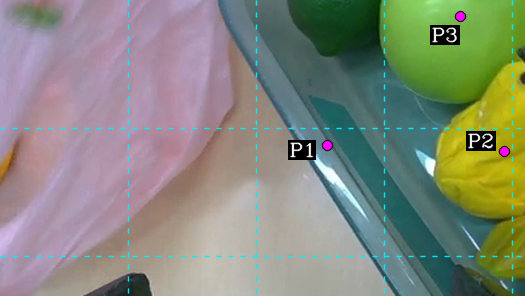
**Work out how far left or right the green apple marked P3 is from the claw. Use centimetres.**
7.2 centimetres right.

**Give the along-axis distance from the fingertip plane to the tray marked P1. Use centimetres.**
10.4 centimetres.

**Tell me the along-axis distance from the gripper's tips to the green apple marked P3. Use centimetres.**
13.9 centimetres.

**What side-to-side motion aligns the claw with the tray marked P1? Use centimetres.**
1.1 centimetres right.

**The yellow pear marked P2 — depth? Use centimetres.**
23.4 centimetres.

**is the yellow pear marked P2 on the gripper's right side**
Yes.

